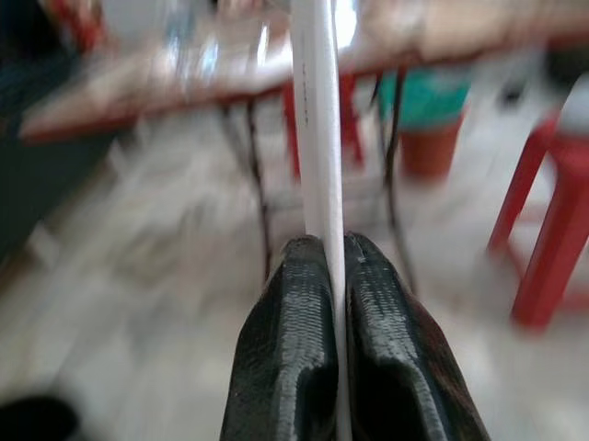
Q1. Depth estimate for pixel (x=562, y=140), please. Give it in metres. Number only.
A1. 0.847

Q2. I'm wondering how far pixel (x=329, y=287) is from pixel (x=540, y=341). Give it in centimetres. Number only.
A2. 110.1

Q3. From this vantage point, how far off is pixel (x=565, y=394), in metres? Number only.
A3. 0.835

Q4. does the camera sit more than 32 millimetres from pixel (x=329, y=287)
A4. Yes

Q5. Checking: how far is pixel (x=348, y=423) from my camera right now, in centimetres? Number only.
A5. 6.8

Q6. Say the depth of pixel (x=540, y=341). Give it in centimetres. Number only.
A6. 93.9

